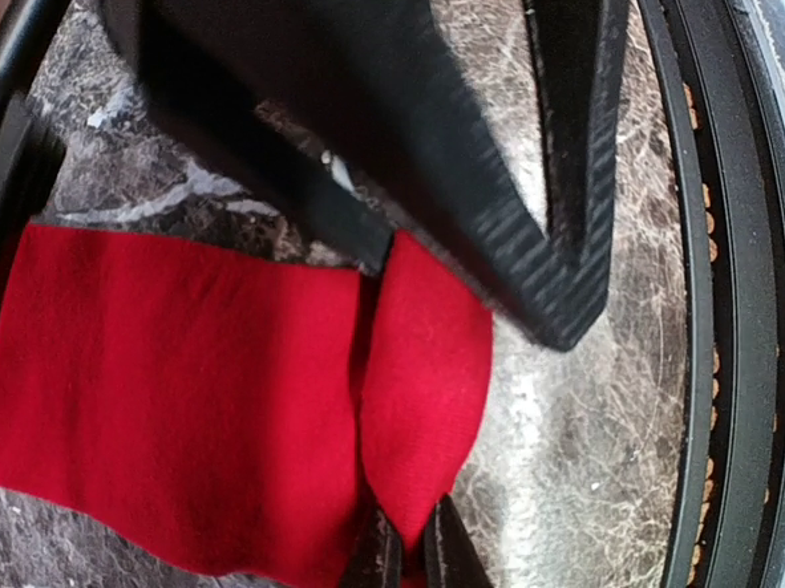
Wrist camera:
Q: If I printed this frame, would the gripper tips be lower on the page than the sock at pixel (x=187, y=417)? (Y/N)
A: Y.
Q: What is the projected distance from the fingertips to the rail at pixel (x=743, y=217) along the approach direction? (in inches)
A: Approx. 2.0 inches.
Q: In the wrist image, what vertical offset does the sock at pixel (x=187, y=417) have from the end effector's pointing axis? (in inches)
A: Up by 0.6 inches.
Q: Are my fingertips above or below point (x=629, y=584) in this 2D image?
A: Above.
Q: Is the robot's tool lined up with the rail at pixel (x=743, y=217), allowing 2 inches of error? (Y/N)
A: N.
